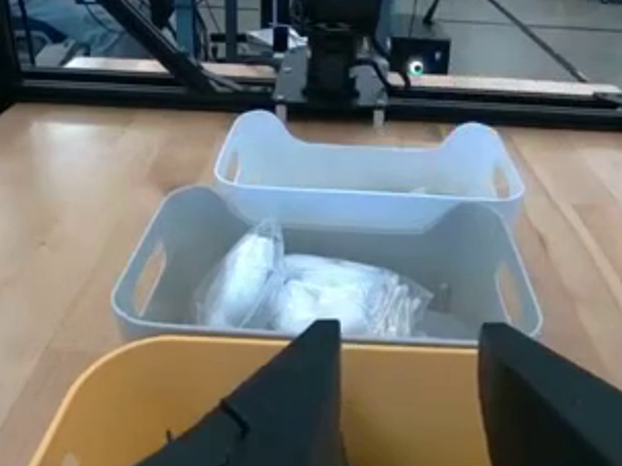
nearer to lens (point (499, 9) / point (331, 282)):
Point (331, 282)
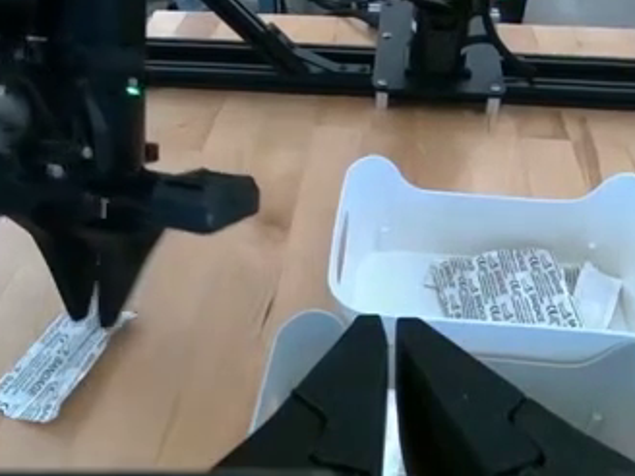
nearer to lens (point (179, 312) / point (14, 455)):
Point (14, 455)
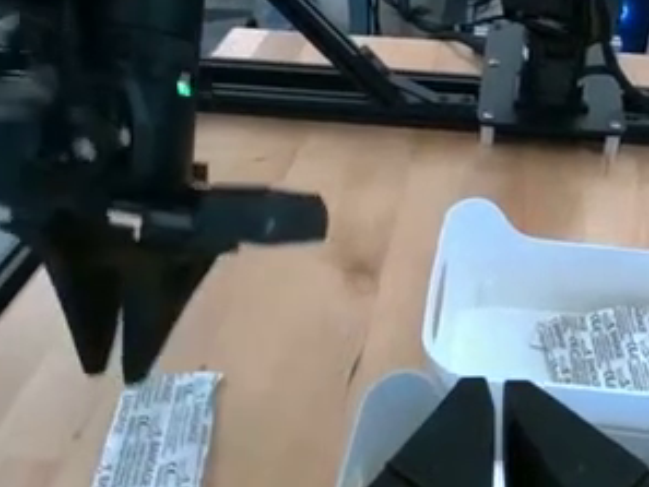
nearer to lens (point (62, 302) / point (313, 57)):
Point (62, 302)
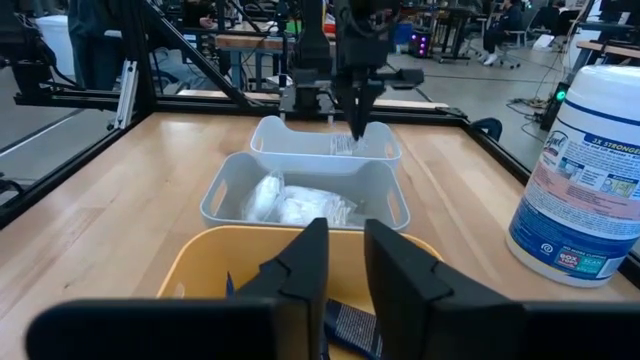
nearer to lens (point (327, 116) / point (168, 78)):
Point (327, 116)
